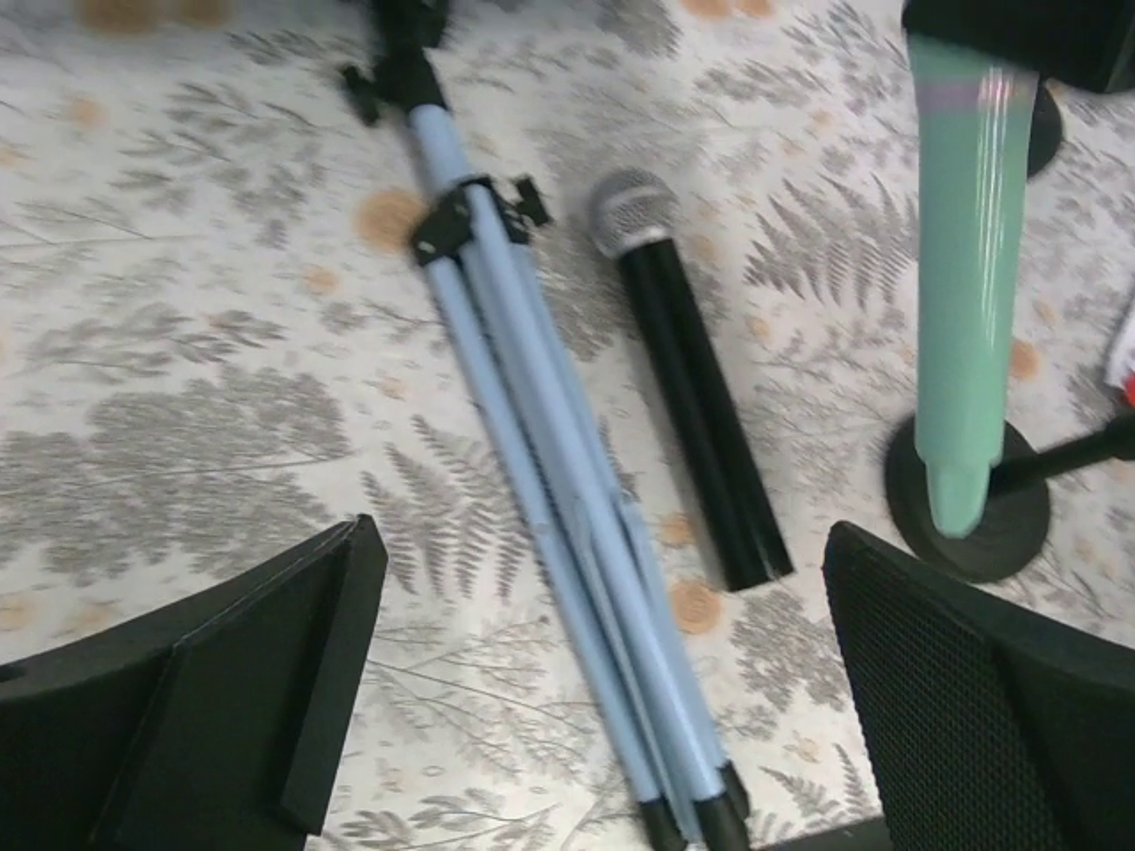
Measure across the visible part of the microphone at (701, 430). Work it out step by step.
Physical size ≈ 22.6 cm
Edge pixels: (619, 170), (751, 588)
Apparent size = sqrt((751 - 619)^2 + (588 - 170)^2) = 438 px
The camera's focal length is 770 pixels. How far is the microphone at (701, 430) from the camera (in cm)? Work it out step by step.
Distance = focal length * physical size / apparent size = 770 * 22.6 / 438 = 39.7 cm
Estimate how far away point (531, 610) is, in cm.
36.1
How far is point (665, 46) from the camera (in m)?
0.50
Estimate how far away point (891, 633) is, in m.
0.11
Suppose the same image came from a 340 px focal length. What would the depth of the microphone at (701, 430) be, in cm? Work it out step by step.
Distance = focal length * physical size / apparent size = 340 * 22.6 / 438 = 17.5 cm
